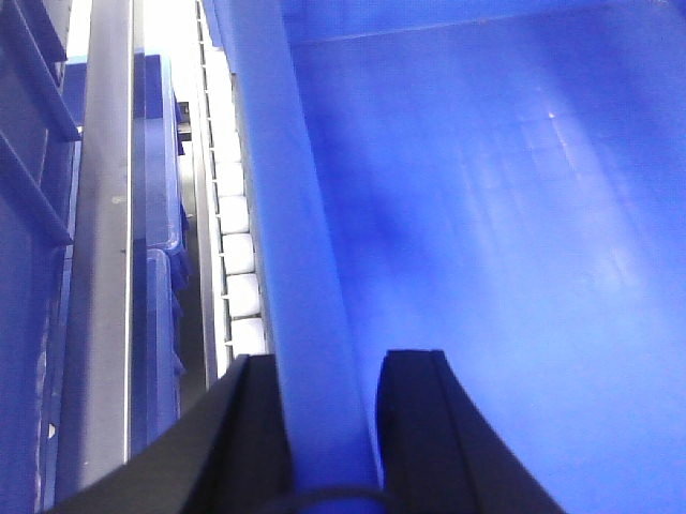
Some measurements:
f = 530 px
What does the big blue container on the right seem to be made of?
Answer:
Smooth plastic
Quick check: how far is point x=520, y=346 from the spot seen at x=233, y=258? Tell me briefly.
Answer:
Just about 22.2 cm.
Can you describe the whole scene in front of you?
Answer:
Two black gripper fingers are at the bottom of the view, on either side of the rim of a large blue bin whose smooth inside fills the right side. To the left are a strip of small white rollers, a grey metal rail and more blue plastic containers.
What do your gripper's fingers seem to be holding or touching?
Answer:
The rim of a blue bin
